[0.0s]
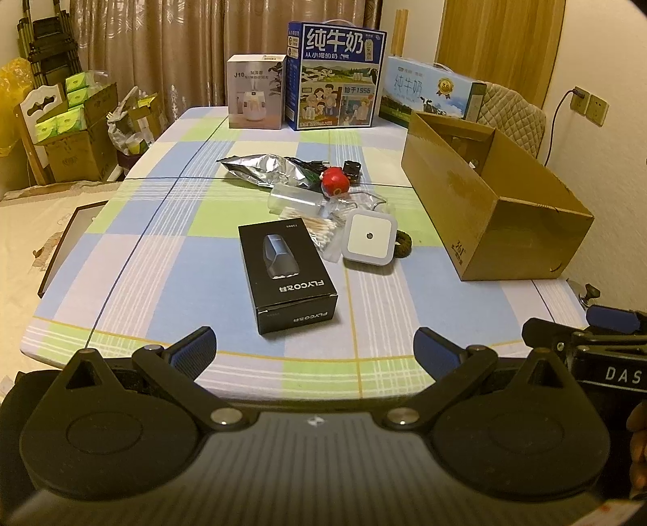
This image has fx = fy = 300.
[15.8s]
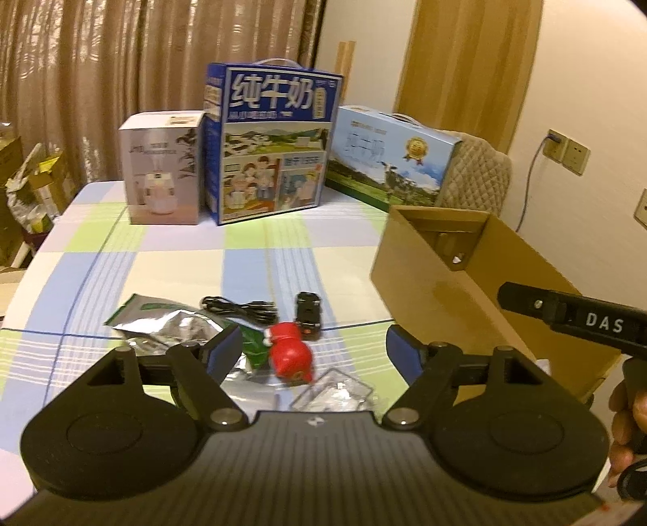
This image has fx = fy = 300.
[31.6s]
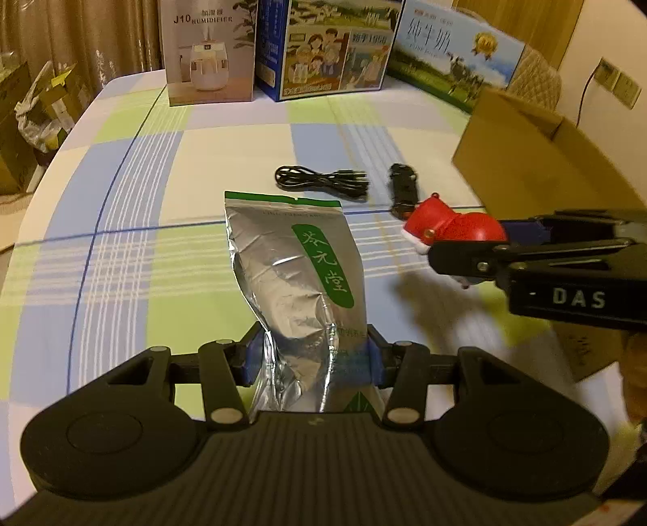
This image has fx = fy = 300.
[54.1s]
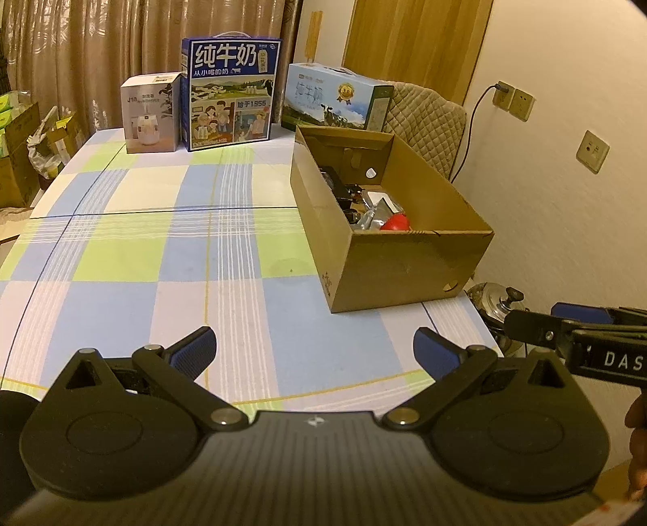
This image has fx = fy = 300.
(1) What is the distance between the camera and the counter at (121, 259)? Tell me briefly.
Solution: Approximately 38.5 centimetres.
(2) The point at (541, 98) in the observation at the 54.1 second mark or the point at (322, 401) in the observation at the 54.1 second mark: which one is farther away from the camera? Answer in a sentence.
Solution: The point at (541, 98) in the observation at the 54.1 second mark, it's more distant.
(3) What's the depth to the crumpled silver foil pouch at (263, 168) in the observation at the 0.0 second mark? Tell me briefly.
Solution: Depth: 48.8 centimetres.
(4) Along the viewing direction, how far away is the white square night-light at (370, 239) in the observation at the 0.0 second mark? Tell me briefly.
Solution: Close to 36.1 centimetres.
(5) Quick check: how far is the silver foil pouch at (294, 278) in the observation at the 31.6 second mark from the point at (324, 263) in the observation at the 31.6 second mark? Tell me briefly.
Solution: I'd say 1.9 centimetres.
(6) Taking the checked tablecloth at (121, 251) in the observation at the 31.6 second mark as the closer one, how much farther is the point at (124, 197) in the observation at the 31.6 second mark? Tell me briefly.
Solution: About 3.7 centimetres further away.
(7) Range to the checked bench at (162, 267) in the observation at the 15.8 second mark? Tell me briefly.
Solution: Estimated at 40.5 centimetres.
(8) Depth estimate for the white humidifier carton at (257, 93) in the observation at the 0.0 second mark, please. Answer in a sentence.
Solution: The white humidifier carton at (257, 93) in the observation at the 0.0 second mark sits about 63.0 centimetres away.
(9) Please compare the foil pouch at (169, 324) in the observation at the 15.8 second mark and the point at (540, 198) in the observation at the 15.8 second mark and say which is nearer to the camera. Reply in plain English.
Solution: Going with the foil pouch at (169, 324) in the observation at the 15.8 second mark.
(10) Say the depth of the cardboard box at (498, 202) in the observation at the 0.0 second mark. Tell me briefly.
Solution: Depth: 28.4 centimetres.
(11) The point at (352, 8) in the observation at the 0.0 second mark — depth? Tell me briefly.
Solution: Somewhere near 116.6 centimetres.
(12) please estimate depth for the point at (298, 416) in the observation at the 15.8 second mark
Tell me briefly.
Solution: 6.1 centimetres.
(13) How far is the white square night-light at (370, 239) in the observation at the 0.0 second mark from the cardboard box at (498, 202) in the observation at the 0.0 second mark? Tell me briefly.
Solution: 15.8 centimetres
